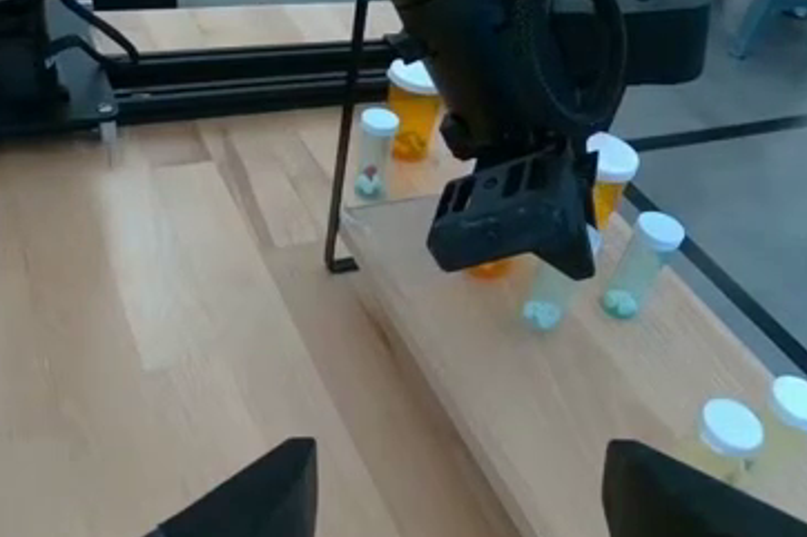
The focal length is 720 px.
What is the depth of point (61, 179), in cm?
50.7
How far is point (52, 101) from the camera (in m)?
0.521
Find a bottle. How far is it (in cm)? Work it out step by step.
Position in the image: (654, 241)
Endpoints: (615, 318), (667, 214)
Size in pixels = √((667 - 615)² + (318 - 214)²) = 116 px
Actual size ≈ 6.7 cm
Depth = focal length · actual size / size in pixels = 720 · 6.7 / 116 = 41.6 cm
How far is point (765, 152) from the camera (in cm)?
258.1
